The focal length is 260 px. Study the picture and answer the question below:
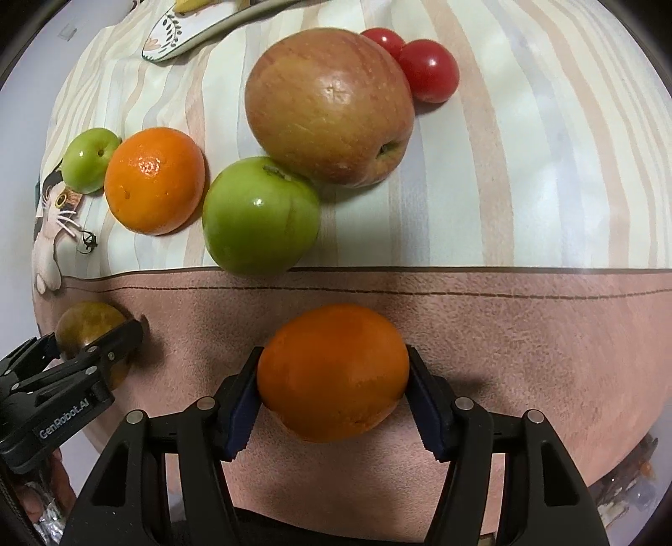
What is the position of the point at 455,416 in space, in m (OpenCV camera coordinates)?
(0.038, 0.041, 0.066)

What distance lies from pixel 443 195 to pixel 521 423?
0.312ft

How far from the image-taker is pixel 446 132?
0.096m

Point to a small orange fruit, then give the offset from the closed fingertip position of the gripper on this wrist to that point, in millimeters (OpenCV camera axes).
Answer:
[332, 371], offset (-2, -8, -47)

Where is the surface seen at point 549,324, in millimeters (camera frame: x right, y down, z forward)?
(108, 20, 96)

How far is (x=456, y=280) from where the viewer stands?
10.5 cm

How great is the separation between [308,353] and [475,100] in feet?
0.459

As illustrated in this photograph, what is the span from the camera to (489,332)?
10.3 cm

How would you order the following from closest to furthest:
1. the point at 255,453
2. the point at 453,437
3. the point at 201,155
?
the point at 453,437 → the point at 201,155 → the point at 255,453

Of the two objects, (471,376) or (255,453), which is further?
(255,453)

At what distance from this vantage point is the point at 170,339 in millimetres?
140

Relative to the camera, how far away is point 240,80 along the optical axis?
0.113m

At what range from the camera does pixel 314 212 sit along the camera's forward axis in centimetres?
9.9

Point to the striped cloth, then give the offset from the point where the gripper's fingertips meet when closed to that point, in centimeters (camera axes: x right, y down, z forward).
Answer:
(524, 167), offset (9.1, -9.3, -3.9)

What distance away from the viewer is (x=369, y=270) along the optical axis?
0.371 feet

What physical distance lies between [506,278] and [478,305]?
19 mm

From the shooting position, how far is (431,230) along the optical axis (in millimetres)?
104

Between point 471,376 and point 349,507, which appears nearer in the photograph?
point 471,376

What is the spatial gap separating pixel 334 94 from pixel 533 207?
0.102 m
